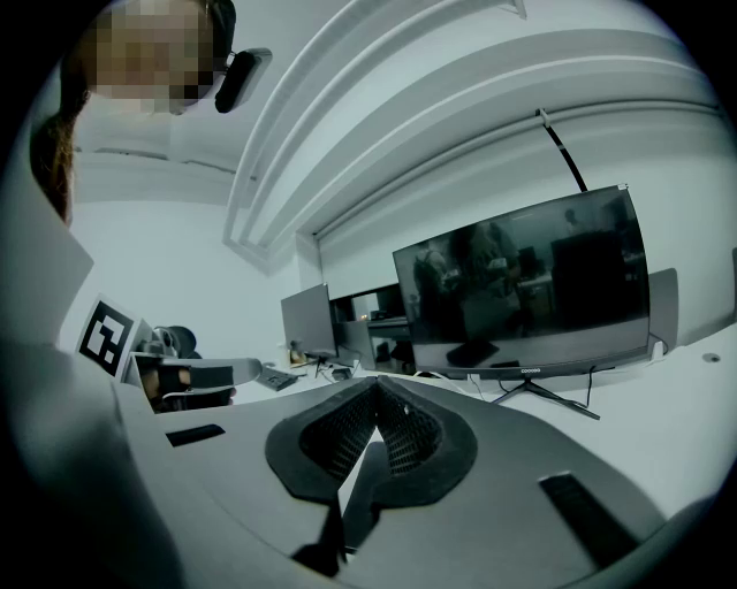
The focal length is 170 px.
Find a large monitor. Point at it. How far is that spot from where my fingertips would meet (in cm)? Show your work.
Where the fingertips would meet: pixel (363, 374), depth ≈ 10.7 cm
Large monitor: pixel (305, 312), depth ≈ 92.7 cm
Forward = object depth - fingertip depth = 92.7 - 10.7 = 82.0 cm
Right of the fingertips ≈ -37.4 cm
Down from the fingertips ≈ 5.4 cm
Distance = √(forward² + right² + down²) = √(82.0² + (-37.4)² + 5.4²) = 90.3 cm
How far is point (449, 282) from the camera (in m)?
0.401
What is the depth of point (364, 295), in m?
1.216
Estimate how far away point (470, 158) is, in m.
0.657
